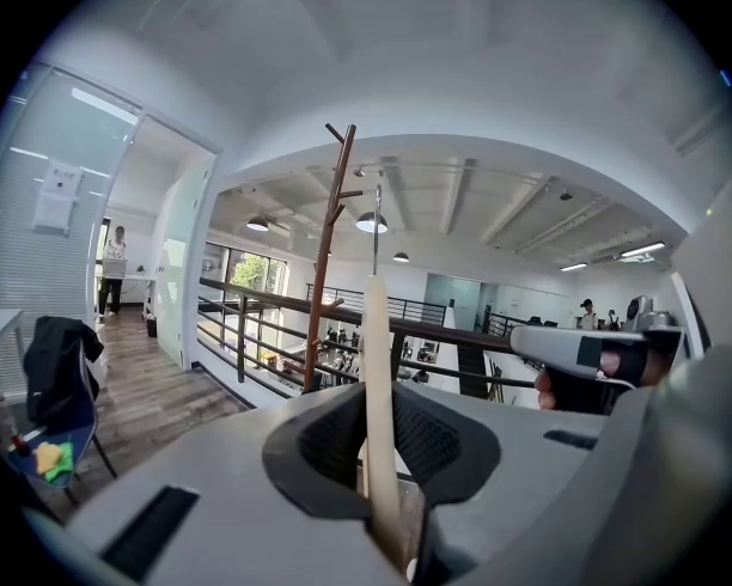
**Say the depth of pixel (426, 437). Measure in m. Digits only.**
0.065

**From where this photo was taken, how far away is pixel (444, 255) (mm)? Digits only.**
5806

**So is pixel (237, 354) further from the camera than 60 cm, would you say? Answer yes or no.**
yes

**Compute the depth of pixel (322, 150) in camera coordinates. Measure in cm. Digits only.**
116.4

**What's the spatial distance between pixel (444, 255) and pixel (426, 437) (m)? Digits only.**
6.470

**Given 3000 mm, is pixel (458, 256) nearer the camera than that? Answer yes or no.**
no

